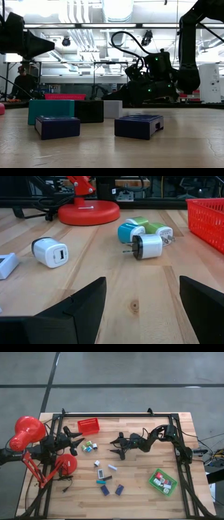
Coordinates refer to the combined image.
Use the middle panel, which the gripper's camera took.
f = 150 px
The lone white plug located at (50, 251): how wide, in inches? Probably around 1.3 in.
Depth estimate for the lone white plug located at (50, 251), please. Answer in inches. That's 7.0 in.
